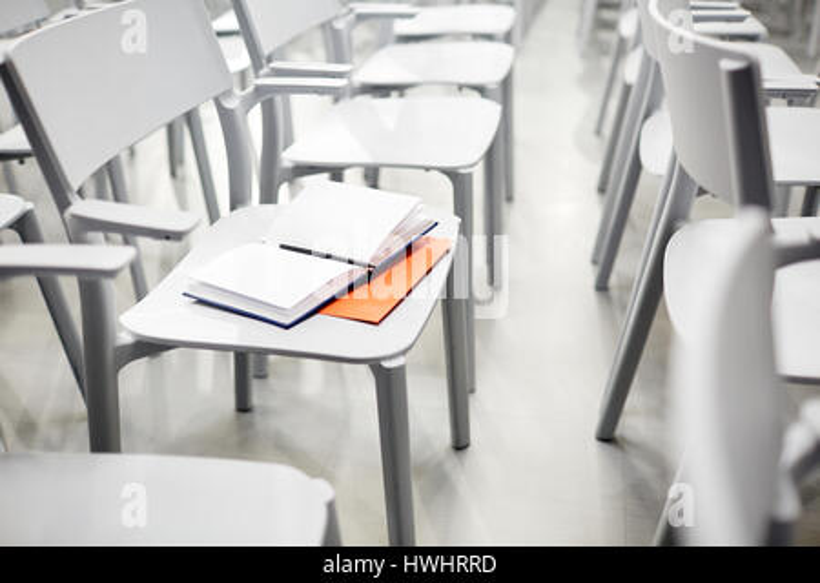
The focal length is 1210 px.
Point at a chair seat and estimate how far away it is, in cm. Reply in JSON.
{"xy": [274, 339], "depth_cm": 152.2}
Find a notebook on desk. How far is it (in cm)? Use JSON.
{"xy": [312, 254], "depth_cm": 170.1}
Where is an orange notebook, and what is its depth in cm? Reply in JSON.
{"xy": [390, 285], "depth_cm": 164.3}
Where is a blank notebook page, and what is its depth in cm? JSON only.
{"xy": [270, 274], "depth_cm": 163.0}
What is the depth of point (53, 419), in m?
2.15
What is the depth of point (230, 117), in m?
1.92
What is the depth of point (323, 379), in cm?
227.6
